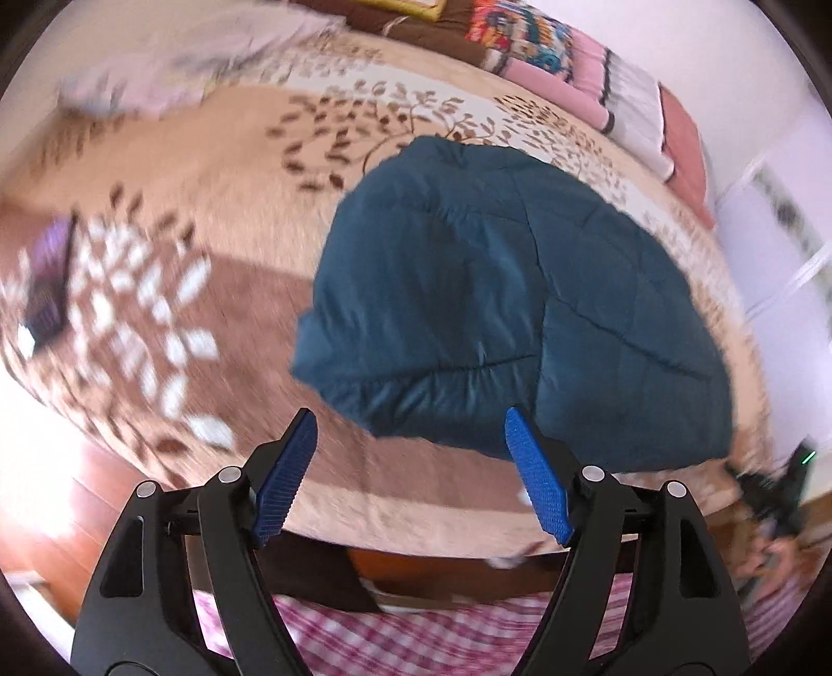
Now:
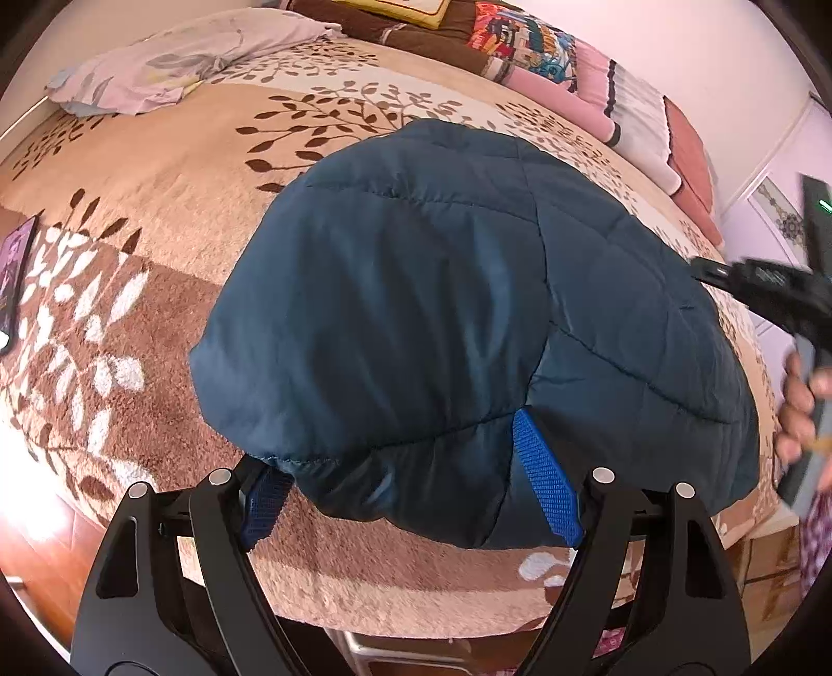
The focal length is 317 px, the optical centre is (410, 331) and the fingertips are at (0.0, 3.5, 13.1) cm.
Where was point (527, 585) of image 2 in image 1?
[529, 509]
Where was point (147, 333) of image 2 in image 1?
[217, 311]
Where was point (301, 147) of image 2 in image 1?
[328, 150]
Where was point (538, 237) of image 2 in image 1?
[529, 233]
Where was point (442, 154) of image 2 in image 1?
[452, 172]
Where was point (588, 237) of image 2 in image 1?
[567, 229]
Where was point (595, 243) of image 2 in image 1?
[572, 233]
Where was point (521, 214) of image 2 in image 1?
[515, 217]
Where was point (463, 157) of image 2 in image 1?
[467, 174]
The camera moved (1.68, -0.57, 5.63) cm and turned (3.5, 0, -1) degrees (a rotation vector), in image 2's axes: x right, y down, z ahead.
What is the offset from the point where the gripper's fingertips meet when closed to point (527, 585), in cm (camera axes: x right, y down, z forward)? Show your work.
Match in image 1: (529, 509)
Lens distortion: too large to triangulate
Depth by eye ~ 13.7 cm
Right of the camera ~ 7.1 cm
Down from the camera ~ 15.6 cm
From the fingertips = (right, down, depth) - fingertips = (7.1, 15.6, 13.7) - (0.0, 3.5, 13.1) = (7.1, 12.1, 0.6) cm
Between the fingers? no
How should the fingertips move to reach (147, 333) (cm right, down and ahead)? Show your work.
Match in image 1: (217, 311)
Lens distortion: too large to triangulate
Depth by eye ~ 13.6 cm
Right of the camera ~ -15.2 cm
Down from the camera ~ 0.1 cm
From the fingertips = (right, down, depth) - fingertips = (-15.2, 0.1, 13.6) - (0.0, 3.5, 13.1) = (-15.2, -3.4, 0.5) cm
Between the fingers? no
